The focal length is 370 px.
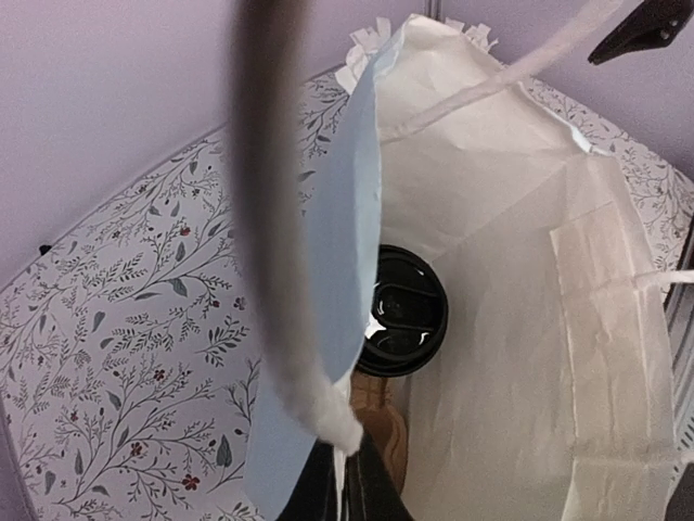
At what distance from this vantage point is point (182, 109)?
55.9 cm

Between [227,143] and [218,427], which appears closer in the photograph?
[218,427]

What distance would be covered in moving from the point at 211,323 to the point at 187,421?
0.115 meters

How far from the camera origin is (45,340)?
1.304 ft

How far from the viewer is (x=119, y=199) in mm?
534

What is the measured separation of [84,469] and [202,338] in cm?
22.5

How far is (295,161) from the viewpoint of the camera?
0.524m

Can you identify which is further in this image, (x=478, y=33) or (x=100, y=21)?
(x=100, y=21)

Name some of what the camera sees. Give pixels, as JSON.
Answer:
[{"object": "bag", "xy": [510, 271]}]

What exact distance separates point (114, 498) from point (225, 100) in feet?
2.069

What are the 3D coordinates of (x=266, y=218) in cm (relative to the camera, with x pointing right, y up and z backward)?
(-9.8, 4.6, -45.6)

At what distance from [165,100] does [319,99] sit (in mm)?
271

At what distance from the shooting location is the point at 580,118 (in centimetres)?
56.5

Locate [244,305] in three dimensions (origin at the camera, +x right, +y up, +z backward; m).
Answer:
(-0.114, -0.057, -0.411)

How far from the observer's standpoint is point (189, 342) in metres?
0.389

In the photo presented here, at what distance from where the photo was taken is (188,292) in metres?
0.425

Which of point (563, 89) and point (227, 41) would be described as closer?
point (227, 41)

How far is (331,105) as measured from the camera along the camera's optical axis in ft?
2.005
